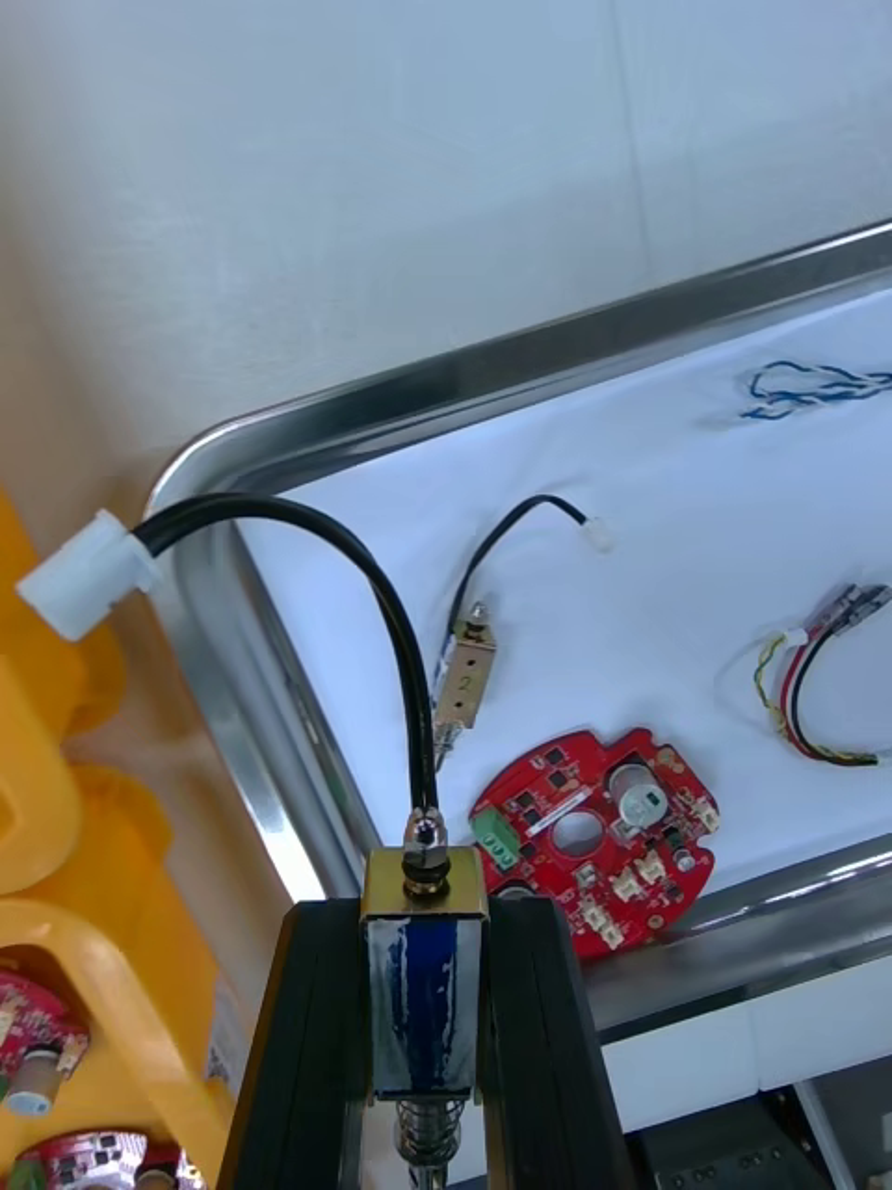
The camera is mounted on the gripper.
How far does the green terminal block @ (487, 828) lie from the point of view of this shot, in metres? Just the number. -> 0.251
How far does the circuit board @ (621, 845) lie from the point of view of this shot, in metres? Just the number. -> 0.261
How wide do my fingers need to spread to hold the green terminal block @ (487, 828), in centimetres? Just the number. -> 1.2
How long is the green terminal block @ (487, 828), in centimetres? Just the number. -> 2.0
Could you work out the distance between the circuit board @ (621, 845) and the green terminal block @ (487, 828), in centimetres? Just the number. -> 5.1
